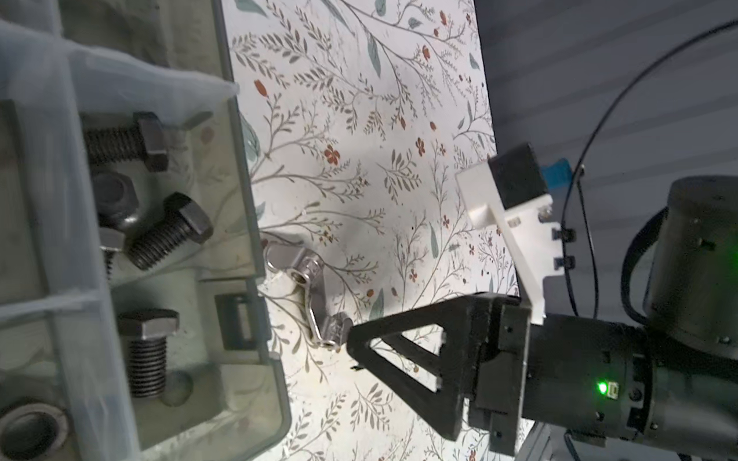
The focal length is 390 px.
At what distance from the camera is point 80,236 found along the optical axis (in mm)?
137

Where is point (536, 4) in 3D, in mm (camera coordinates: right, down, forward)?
(239, -294, 548)

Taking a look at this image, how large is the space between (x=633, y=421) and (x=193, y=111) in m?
0.25

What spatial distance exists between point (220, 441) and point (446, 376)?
11.3 centimetres

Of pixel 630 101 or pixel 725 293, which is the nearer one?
pixel 725 293

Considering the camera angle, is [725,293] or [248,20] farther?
[248,20]

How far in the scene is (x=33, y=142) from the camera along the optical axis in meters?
0.16

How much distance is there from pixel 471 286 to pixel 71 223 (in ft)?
1.25

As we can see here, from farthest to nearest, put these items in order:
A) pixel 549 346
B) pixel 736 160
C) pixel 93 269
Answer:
pixel 736 160, pixel 549 346, pixel 93 269

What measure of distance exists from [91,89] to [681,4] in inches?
22.97

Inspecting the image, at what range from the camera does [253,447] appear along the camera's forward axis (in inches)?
6.74

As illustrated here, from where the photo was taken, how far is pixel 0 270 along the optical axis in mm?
160

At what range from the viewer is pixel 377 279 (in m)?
0.32

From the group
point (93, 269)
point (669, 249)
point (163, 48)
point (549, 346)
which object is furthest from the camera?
point (163, 48)

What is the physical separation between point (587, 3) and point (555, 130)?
5.99 inches

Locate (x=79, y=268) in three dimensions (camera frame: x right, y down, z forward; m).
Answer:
(-0.094, 0.013, 0.140)

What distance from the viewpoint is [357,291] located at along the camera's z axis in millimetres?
300

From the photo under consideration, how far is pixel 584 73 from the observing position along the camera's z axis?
1.691ft

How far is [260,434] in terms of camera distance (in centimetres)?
18.3

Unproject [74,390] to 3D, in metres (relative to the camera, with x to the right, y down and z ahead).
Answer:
(-0.109, 0.057, 0.158)

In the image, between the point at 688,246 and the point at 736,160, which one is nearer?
the point at 688,246

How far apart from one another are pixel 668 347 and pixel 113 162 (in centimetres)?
26.5

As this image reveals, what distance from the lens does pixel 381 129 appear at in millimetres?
352
